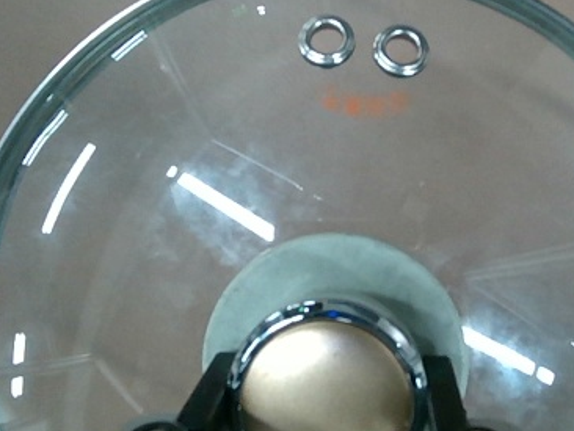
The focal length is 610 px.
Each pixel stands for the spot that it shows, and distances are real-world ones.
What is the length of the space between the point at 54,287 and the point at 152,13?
100 millimetres

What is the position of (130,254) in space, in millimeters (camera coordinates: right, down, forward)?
(-56, 14, 234)

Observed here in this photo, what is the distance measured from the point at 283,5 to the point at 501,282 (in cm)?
13.4

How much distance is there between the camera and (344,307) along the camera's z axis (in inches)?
5.35

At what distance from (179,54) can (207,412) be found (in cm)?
12.5

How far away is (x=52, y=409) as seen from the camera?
9.02 inches

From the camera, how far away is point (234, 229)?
0.24 metres

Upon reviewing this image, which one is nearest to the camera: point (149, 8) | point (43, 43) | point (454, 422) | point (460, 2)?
point (454, 422)

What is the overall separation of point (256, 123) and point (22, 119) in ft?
0.26

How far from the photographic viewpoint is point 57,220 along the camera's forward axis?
0.22m

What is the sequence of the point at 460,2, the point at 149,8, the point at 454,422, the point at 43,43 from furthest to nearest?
the point at 43,43 → the point at 460,2 → the point at 149,8 → the point at 454,422

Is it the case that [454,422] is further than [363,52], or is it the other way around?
[363,52]

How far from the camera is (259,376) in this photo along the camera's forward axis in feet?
0.45

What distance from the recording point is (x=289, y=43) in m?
0.23

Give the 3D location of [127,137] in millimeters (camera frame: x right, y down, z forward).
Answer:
(-53, -27, 215)

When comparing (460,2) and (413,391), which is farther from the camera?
(460,2)

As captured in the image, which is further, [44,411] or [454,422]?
[44,411]

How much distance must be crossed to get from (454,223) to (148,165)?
4.68 inches

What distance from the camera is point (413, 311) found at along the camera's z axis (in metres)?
0.16

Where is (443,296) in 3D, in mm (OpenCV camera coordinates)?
(42, 22, 160)

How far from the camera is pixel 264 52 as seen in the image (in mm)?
223

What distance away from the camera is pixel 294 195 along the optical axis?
0.24 meters

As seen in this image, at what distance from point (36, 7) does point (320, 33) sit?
0.649 ft
